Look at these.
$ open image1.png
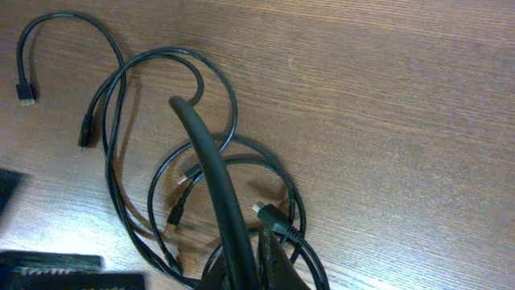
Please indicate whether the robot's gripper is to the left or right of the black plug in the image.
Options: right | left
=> right
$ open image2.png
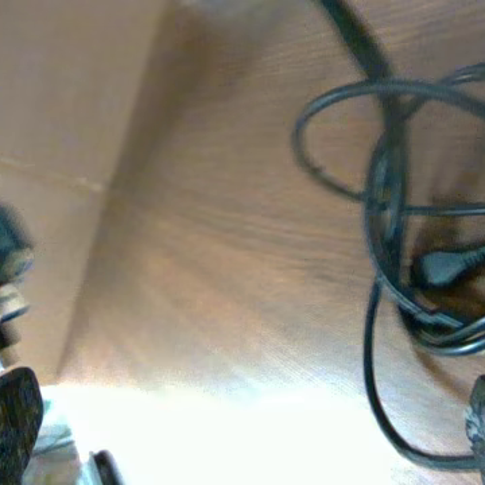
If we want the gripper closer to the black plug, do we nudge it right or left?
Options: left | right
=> right
